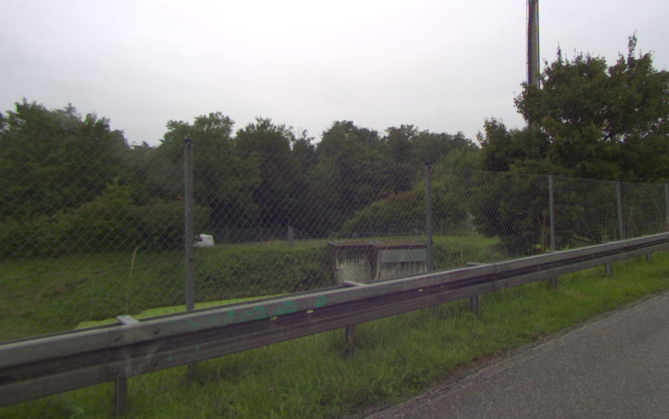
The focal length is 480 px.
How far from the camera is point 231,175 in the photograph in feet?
212

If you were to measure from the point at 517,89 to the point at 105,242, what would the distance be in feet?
107

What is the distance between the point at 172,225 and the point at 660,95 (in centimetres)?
3337

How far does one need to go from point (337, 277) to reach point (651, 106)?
2881 centimetres

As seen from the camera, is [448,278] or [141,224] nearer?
[141,224]

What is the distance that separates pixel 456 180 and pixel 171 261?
33.7 metres

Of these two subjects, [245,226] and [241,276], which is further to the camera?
[245,226]

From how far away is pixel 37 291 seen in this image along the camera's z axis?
3210cm

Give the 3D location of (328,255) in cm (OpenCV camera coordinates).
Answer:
(-48, 396, 4287)

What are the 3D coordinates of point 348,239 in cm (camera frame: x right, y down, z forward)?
(140, 291, 4774)

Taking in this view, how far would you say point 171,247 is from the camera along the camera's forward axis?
132 ft

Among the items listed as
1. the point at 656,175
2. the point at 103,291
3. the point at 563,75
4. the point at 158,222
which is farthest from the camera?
the point at 158,222

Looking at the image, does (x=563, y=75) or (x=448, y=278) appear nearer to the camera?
(x=563, y=75)

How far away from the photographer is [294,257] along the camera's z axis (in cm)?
4211

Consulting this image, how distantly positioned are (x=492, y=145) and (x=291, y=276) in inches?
982

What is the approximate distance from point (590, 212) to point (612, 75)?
219 inches

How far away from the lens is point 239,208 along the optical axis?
226ft

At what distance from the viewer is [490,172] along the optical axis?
1781 centimetres

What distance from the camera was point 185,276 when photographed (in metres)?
37.2

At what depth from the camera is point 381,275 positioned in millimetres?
40542

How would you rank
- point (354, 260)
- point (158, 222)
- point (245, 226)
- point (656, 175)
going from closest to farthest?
point (656, 175) → point (158, 222) → point (354, 260) → point (245, 226)

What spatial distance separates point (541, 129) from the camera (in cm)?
1685

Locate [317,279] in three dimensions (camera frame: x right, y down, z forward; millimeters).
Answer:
(-1440, 5715, 40919)
